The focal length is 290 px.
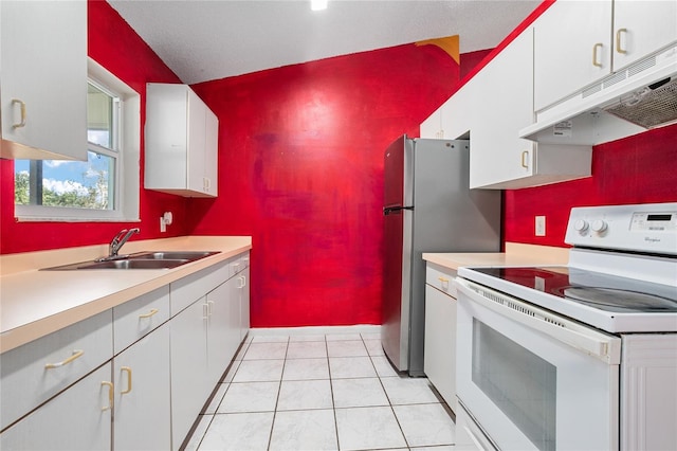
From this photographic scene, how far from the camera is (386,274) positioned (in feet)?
8.23

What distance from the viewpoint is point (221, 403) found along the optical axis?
5.99ft

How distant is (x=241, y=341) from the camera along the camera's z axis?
101 inches

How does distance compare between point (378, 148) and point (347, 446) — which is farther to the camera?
point (378, 148)

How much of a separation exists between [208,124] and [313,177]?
3.45 ft

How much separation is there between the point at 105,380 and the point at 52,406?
0.19 metres

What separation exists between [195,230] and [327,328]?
1.64 meters

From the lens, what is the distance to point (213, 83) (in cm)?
290

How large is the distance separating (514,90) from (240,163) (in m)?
2.34

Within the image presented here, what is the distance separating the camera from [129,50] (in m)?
2.04

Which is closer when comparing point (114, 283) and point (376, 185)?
point (114, 283)

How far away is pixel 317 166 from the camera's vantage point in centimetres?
295

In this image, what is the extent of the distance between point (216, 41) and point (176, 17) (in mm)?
344

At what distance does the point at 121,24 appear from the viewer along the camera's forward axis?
1.94 meters

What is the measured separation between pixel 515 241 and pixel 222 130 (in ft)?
8.91

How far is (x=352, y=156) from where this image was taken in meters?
2.97

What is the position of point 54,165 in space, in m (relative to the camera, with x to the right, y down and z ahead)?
(-1.49, -0.31, 1.55)

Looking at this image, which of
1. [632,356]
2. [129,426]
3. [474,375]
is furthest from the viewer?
[474,375]

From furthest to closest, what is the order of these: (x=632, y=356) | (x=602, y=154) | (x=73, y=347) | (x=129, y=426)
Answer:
1. (x=602, y=154)
2. (x=129, y=426)
3. (x=73, y=347)
4. (x=632, y=356)

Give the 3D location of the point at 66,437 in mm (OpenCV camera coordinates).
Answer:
(-677, 527, 731)

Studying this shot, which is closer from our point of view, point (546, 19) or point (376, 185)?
point (546, 19)

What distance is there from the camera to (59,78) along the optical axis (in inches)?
40.8

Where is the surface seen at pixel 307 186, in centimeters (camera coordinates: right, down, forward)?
(-31, -39, 294)
